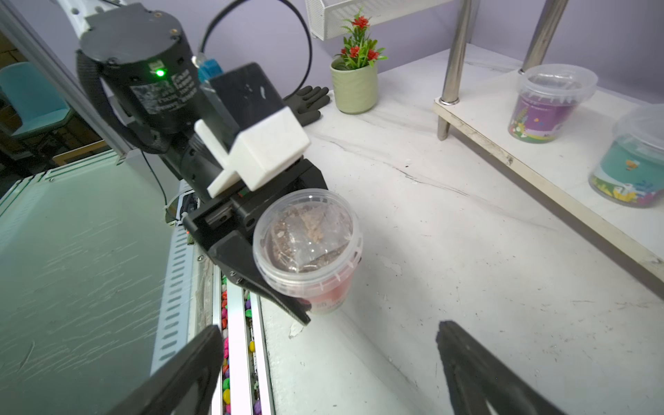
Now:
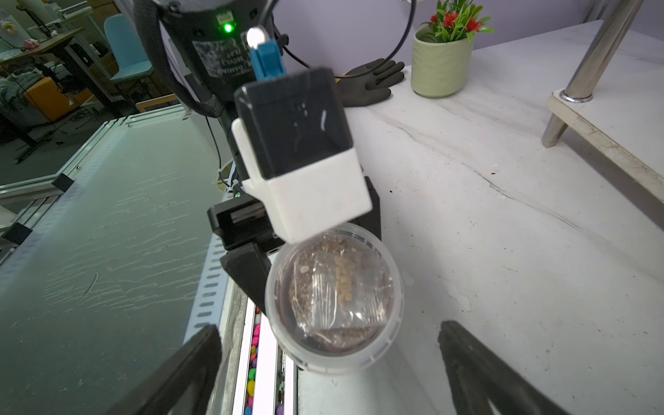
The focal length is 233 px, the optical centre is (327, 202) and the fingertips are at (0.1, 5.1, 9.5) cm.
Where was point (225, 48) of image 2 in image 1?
[160, 88]
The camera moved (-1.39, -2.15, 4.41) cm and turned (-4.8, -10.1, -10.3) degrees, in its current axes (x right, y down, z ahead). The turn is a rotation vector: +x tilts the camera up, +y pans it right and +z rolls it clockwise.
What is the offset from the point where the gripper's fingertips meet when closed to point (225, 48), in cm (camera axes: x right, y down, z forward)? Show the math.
Match in image 1: (160, 88)
Lens distortion: small, but non-square pixels can throw off triangulation
Depth ≈ 12.0 cm
Right of the camera ≈ -5.3 cm
Down from the camera ≈ -7.4 cm
Offset = (right, down, depth) - fingertips = (-5.3, -7.4, 12.0) - (0.1, 5.1, 9.5) = (-5.4, -12.5, 2.5) cm
Between the fingers? no
